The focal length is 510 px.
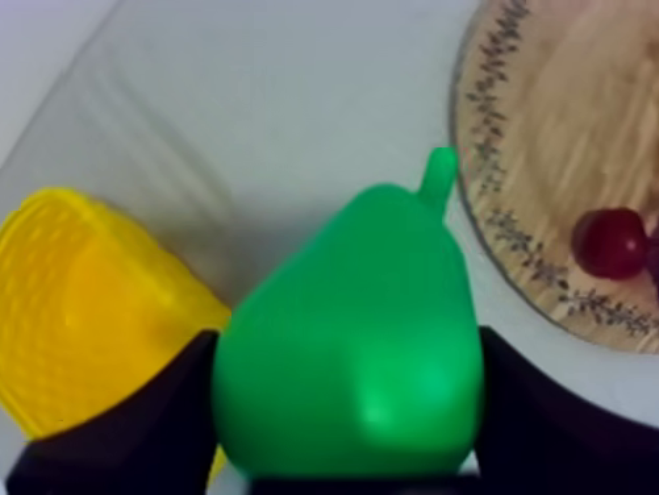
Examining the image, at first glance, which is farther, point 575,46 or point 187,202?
point 187,202

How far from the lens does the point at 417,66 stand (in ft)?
1.177

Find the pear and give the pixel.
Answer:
[355,354]

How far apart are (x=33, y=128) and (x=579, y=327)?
1.724 feet

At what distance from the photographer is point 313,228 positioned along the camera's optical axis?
0.386 meters

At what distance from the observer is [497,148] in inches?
13.51

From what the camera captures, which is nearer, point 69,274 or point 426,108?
point 426,108

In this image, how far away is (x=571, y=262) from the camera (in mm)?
343

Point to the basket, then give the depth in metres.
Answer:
(67,317), 0.418 metres

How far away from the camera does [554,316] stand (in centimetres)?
34.5

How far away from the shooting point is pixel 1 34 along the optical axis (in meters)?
0.330

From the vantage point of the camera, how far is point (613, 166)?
0.336 metres

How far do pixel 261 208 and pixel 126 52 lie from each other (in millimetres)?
194

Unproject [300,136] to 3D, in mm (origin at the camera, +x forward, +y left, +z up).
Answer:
(382, 22, 85)

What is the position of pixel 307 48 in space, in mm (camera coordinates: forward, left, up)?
(374, 18, 155)

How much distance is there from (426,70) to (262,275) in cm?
20.2

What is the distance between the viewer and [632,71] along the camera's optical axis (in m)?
0.325

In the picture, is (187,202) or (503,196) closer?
(503,196)

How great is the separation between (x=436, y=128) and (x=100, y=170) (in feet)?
0.959
